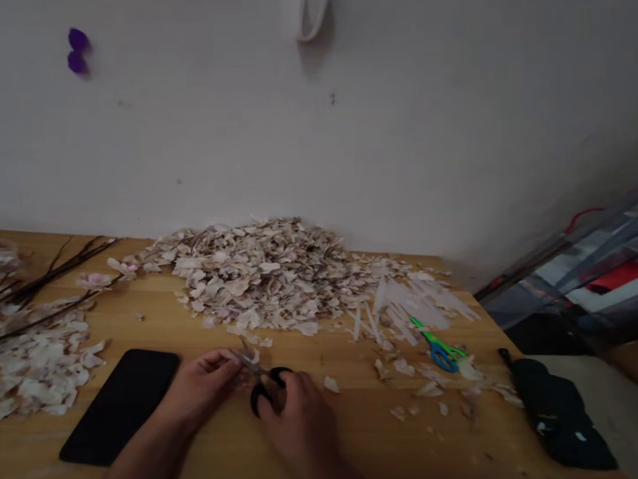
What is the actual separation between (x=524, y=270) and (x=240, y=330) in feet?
2.43

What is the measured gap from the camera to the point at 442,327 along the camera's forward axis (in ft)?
1.81

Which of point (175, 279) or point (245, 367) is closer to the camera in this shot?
point (245, 367)

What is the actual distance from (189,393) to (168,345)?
13.9 centimetres

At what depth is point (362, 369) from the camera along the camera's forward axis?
0.42 m

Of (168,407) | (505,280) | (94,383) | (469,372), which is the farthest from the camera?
(505,280)

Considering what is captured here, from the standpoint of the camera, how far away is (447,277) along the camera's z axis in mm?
716

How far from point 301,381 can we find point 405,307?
0.32 m

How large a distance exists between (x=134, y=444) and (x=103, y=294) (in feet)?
1.10

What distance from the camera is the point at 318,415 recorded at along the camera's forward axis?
29.3cm

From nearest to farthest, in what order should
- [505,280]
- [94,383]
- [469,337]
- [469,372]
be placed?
[94,383] → [469,372] → [469,337] → [505,280]

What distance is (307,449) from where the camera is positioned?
269 mm

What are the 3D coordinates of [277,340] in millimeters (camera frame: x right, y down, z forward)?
(-69, 222, 434)

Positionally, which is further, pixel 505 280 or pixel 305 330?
pixel 505 280

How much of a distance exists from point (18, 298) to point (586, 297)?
8.257 feet

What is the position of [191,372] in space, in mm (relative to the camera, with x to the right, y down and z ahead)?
(-155, 214, 293)

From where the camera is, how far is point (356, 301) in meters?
0.55

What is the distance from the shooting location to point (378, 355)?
454 millimetres

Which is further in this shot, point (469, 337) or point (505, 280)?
point (505, 280)

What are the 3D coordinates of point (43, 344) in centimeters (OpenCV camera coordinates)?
(-40.6, 20.3, 32.3)

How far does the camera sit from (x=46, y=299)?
15.47 inches

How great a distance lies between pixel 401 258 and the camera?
2.443ft

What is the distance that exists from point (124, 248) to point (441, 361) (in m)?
0.69
